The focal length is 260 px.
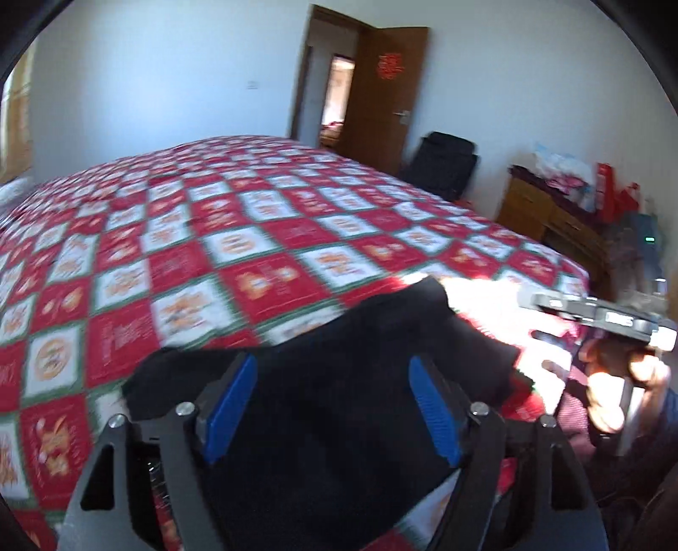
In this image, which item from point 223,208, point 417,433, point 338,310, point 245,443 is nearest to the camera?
point 245,443

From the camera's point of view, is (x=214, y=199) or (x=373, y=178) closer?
(x=214, y=199)

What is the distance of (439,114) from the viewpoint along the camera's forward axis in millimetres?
1856

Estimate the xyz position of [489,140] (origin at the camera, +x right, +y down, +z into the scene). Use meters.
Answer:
(1.323, -1.243, 1.597)

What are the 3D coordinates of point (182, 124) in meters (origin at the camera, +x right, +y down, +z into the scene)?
(-1.243, -1.380, 1.583)

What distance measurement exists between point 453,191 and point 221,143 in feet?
5.69

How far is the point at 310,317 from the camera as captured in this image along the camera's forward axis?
257mm

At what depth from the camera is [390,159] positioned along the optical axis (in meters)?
2.37

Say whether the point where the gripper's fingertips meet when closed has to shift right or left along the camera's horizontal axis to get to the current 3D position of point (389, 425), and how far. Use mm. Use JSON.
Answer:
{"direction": "right", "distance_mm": 40}

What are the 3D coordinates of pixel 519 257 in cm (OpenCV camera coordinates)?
(35.2, -5.8, 38.8)

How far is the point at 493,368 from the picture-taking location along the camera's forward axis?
0.666 ft

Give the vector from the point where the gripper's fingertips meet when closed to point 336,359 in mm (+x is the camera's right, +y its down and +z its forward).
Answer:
(4, 16, 53)

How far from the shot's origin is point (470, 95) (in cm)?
153.2

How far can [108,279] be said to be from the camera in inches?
9.78

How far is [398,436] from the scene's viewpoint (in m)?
0.15

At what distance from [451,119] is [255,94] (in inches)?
70.15

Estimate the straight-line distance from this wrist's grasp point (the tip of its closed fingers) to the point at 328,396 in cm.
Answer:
5.0

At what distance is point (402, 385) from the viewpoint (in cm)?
18.1

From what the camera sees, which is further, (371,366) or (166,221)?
(166,221)

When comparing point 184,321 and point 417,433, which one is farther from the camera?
point 184,321

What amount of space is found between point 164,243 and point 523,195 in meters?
1.65

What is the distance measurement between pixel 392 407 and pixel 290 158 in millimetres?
900

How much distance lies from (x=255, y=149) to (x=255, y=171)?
406 mm

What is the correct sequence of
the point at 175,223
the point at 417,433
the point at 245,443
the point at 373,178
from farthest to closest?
the point at 373,178
the point at 175,223
the point at 417,433
the point at 245,443

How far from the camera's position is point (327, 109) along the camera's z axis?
384.8 centimetres

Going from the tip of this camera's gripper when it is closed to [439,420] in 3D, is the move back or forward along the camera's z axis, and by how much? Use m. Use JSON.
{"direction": "back", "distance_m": 0.058}

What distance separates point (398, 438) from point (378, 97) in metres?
2.93
